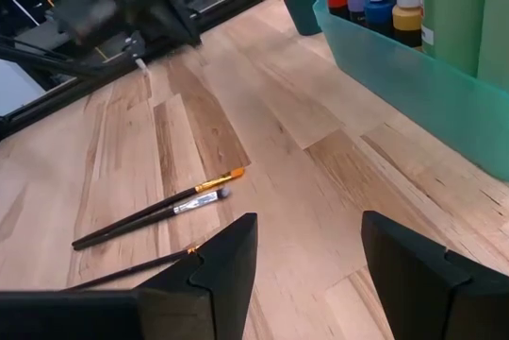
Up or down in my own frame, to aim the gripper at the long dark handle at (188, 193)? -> Down.
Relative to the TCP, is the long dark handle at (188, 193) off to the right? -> No.
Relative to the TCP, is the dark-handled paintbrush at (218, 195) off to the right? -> No.
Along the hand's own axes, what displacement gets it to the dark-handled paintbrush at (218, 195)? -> Left: 0.069 meters, down: 0.055 meters, forward: 0.140 meters.
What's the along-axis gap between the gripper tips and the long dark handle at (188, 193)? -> 0.154 meters.
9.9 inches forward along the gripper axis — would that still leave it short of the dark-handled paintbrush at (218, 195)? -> No.
